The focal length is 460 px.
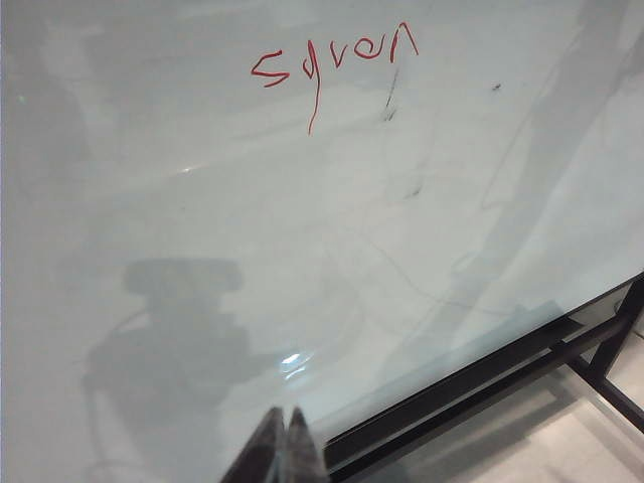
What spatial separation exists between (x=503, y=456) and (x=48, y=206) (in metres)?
1.029

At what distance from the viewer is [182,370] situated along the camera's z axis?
0.403m

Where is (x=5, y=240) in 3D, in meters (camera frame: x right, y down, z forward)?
(-0.198, -0.001, 0.279)

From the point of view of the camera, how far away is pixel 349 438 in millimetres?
593

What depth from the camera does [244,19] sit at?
27.7cm

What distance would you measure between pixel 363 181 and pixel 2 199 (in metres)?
0.253

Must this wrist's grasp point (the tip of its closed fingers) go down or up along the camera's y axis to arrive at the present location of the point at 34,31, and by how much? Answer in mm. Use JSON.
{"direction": "up", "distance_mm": 146}

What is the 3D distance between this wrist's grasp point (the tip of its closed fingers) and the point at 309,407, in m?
0.456

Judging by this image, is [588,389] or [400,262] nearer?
[400,262]

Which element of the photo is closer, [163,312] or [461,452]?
[163,312]

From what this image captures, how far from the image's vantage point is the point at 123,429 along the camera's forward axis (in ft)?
1.330

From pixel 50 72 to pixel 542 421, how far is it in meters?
1.152

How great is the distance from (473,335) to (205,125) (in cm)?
48.0

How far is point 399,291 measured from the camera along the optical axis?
1.629 ft

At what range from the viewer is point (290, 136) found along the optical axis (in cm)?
33.3

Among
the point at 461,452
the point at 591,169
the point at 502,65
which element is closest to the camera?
the point at 502,65

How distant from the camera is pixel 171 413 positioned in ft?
1.390

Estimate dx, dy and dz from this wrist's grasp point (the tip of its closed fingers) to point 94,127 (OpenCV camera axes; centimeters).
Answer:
(-12.9, -10.6, 17.4)

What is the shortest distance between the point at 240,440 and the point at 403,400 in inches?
9.45

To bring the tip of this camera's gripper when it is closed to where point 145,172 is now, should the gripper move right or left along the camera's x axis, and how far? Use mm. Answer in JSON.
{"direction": "left", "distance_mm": 111}

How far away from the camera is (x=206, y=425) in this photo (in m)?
0.455

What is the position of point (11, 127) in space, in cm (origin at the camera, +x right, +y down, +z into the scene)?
(-17.4, -6.3, 24.9)

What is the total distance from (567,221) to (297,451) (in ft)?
1.982

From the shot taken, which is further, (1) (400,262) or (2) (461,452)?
(2) (461,452)

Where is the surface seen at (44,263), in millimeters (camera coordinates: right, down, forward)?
(-185, 13, 298)

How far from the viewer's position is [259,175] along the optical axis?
0.338 meters

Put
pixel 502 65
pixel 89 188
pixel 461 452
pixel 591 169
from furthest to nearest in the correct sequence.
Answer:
pixel 461 452 > pixel 591 169 > pixel 502 65 > pixel 89 188
